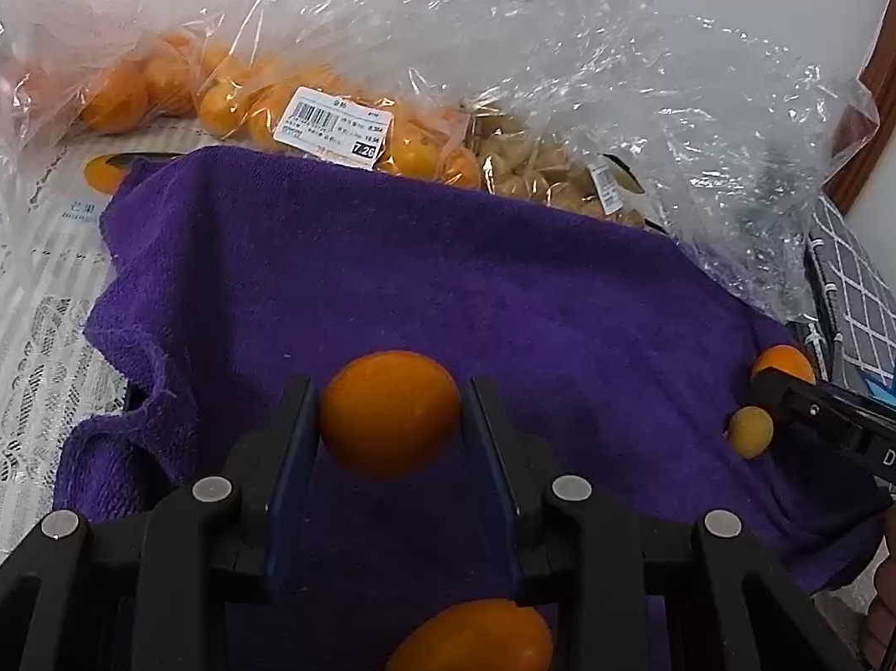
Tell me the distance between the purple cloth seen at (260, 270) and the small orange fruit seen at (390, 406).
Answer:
10 cm
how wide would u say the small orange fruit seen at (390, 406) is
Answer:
3 cm
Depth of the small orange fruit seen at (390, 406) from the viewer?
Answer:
11 cm
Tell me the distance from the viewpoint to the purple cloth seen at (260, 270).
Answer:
19 cm
